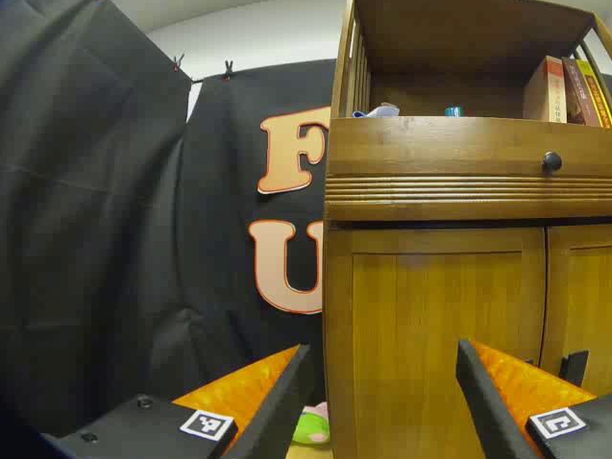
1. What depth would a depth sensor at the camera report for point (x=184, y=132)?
103.2 cm
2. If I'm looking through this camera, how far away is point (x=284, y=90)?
103.1 cm
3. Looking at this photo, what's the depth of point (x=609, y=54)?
28.2 cm
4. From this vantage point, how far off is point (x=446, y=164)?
32.5 cm
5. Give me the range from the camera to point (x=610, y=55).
28.0 cm
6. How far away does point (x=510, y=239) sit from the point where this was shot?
30.8 cm
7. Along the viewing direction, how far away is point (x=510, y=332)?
30.2 cm
